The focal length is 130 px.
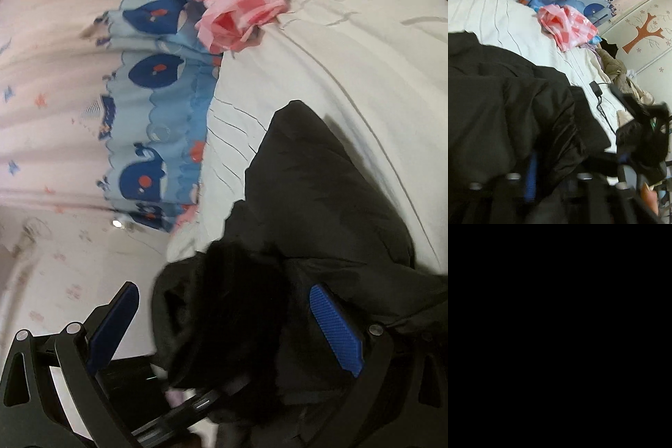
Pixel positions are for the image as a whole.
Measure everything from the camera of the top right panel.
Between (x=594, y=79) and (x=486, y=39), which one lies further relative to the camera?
(x=594, y=79)

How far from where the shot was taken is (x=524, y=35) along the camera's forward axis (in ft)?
1.207

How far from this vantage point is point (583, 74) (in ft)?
1.794

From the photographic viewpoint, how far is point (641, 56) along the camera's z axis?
3.487 ft

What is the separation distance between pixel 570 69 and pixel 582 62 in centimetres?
17.1

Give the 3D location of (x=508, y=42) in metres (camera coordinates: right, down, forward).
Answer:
(-0.140, -0.202, 0.298)

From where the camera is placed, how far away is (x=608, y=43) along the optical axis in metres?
1.238

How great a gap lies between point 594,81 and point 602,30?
1.119m

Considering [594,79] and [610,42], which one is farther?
[610,42]

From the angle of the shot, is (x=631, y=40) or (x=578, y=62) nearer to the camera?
(x=578, y=62)

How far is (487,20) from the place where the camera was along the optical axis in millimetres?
282

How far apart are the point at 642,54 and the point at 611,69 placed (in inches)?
30.47

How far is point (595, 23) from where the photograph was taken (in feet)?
3.247

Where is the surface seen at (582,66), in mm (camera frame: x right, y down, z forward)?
(110, -223, 582)

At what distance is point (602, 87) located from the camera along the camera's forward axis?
1.929 ft

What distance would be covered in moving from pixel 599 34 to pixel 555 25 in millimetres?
1056

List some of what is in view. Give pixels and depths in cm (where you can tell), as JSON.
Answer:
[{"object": "white bed sheet", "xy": [491, 19]}, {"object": "charger cable", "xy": [597, 91]}, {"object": "black jacket", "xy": [470, 99]}, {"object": "pink plastic bag", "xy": [566, 25], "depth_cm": 49.9}]

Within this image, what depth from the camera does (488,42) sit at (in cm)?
24.7
